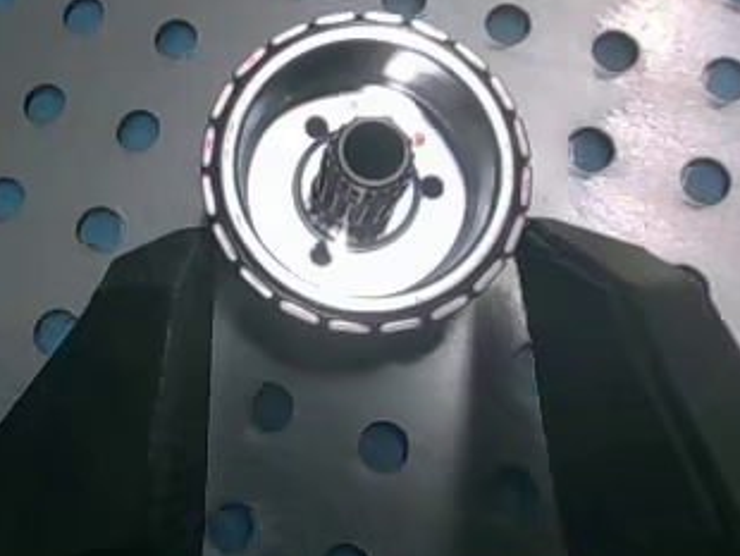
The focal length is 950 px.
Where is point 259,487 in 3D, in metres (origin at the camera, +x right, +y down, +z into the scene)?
(-0.013, 0.025, 0.114)

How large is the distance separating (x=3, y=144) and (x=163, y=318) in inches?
1.86

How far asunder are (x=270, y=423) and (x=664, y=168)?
59mm

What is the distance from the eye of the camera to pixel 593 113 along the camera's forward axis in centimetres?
12.5

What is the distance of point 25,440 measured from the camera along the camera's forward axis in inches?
2.82

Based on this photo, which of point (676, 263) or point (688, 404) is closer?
point (688, 404)

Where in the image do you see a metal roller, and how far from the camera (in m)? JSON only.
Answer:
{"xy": [368, 192], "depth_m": 0.103}

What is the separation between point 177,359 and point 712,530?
0.050 meters

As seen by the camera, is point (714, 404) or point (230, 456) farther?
point (230, 456)

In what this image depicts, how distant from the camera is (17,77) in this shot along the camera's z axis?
0.124 meters

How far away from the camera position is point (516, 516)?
0.373 ft

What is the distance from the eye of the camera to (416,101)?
116 mm

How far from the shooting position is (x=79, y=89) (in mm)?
124

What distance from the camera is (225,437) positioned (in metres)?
0.115

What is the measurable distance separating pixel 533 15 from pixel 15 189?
0.244 feet

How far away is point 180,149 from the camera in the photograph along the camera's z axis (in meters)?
0.122

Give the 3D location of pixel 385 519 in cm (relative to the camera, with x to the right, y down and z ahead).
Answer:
(0.1, 2.8, 11.4)

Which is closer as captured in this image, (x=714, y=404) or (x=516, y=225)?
(x=714, y=404)
